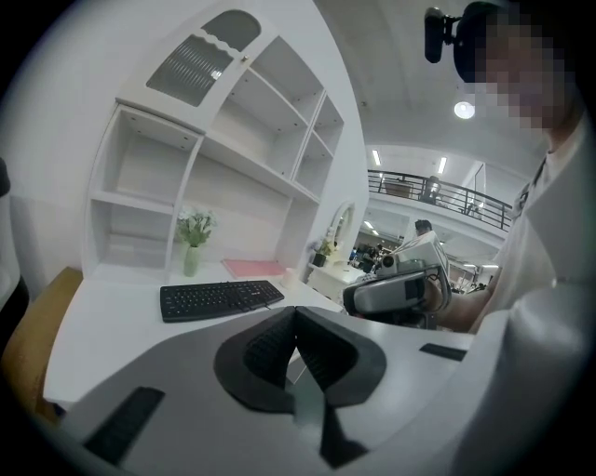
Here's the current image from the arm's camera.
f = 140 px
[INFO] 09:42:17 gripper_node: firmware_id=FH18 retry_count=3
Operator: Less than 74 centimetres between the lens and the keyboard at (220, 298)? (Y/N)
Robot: Y
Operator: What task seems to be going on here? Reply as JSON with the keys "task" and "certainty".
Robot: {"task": "a person holding a handheld device seems to be recording or preparing a manipulation task at a desk", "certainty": "low"}
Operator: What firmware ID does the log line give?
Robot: FH18
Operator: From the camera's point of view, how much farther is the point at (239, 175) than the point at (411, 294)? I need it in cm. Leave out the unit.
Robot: 56.0
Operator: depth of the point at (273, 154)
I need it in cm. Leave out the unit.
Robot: 71.0
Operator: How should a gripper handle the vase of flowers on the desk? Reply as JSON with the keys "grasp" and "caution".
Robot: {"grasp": "hold the body of the vase gently and keep it upright", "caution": "avoid crushing the flowers or tipping the vase"}
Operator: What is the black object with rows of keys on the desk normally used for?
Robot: Typing on a computer
